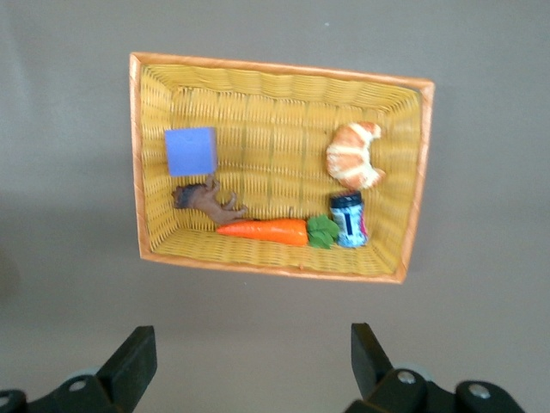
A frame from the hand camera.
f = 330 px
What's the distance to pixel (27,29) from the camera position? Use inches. Roughly 18.7 in from the viewpoint.
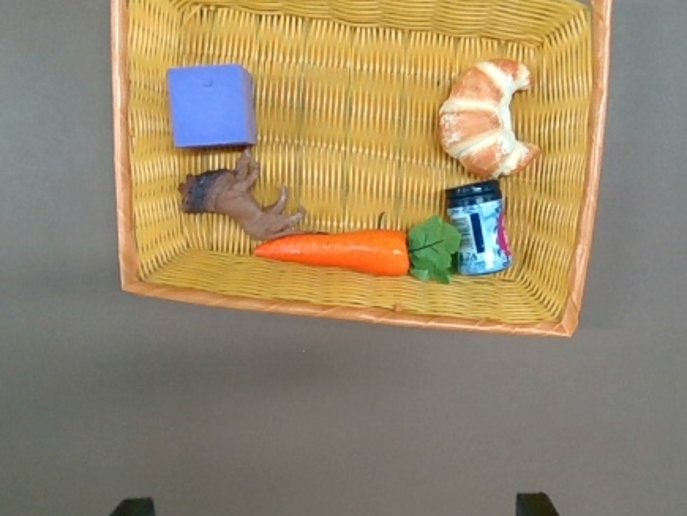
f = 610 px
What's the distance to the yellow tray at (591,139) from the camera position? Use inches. Roughly 19.4 in from the viewpoint.
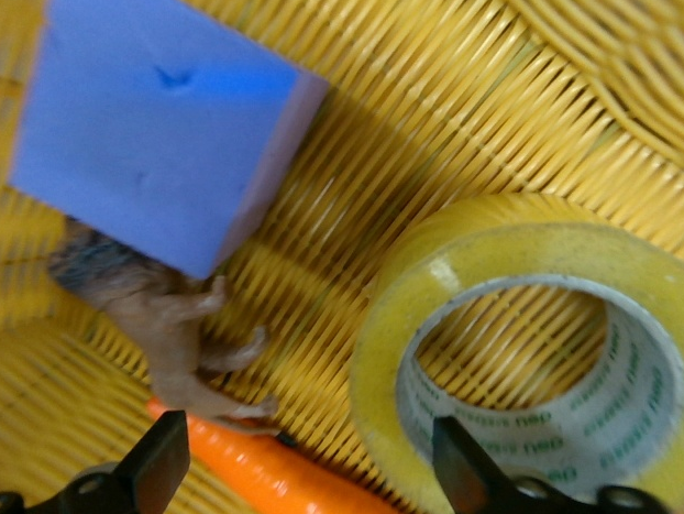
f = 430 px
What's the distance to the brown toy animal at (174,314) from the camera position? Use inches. Roughly 6.3 in from the viewpoint.
